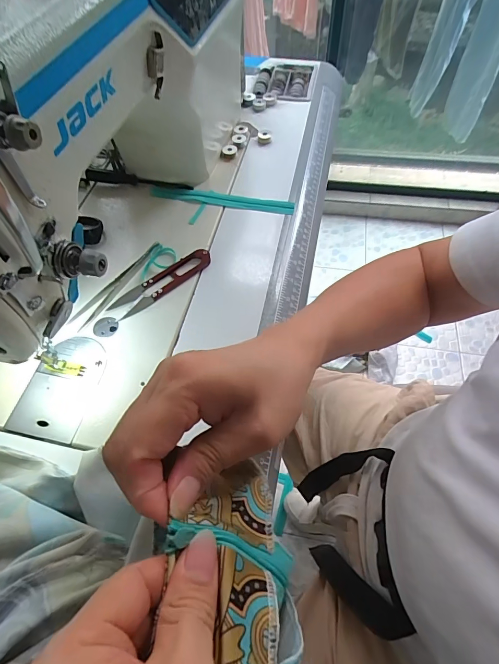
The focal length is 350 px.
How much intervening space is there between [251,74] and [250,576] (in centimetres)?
69.1

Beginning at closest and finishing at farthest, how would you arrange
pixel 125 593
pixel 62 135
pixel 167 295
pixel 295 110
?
pixel 125 593 < pixel 62 135 < pixel 167 295 < pixel 295 110

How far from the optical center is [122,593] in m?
0.141

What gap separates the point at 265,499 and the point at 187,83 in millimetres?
368

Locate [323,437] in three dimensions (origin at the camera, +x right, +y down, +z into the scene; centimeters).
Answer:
(11.4, 16.3, 54.2)

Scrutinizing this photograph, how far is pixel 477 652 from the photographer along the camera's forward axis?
0.744ft

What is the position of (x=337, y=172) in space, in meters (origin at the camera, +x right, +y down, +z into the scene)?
(0.364, -0.662, 1.456)

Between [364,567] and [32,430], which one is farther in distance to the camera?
[364,567]

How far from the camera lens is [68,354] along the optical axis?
336 millimetres

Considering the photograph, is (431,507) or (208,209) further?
(208,209)

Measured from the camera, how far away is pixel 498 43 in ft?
4.159

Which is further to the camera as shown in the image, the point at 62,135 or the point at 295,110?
the point at 295,110

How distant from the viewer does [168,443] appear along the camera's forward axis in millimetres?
165

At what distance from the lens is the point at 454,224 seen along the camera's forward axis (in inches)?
57.15

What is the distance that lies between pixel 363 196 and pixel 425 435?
136.2 centimetres

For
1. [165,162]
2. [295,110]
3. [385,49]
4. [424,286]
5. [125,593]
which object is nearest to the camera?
[125,593]

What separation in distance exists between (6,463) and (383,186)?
5.226 ft

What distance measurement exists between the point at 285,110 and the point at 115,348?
45.1 centimetres

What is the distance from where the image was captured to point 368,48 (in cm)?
143.3

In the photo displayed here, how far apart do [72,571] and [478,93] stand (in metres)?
1.897

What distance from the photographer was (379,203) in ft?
4.860

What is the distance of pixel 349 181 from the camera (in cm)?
147.8

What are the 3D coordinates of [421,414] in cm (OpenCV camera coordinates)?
(22.9, 11.0, 46.9)
